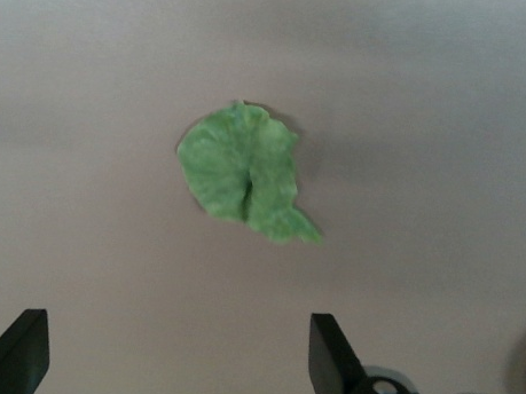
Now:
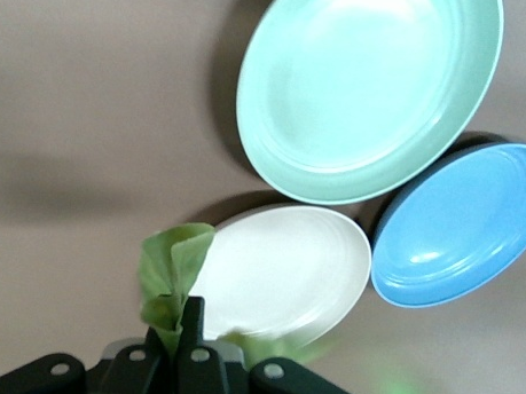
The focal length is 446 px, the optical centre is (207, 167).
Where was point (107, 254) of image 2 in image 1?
[489, 332]
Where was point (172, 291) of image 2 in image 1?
moved
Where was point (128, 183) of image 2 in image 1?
[519, 277]
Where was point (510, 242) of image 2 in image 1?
out of view
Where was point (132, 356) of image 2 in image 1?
on the gripper
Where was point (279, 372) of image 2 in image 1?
on the gripper
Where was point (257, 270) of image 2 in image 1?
out of view
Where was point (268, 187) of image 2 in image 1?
out of view
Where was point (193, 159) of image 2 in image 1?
out of view
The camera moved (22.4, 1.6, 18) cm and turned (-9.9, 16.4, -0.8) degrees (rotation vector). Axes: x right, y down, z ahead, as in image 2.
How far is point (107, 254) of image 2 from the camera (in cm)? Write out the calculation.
Match in image 1: (489, 332)
Lens distortion: small
With the camera's turn undone = (489, 332) rotated by (9.9, -16.4, 0.8) degrees = (325, 237)
Parallax in x = 325 - 107 = 218 px
Pixels from centre = 325 - 207 = 118 px
Depth = (focal length * move right - pixels from centre * move ahead) / parallax = (446 * 22.4 - 118 * 18) / 218 = (9990.4 - 2124) / 218 = 7866.4 / 218 = 36.1 cm
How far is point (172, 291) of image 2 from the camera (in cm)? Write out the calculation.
Match in image 1: it moved, so can't triangulate
Depth ≈ 14.1 cm
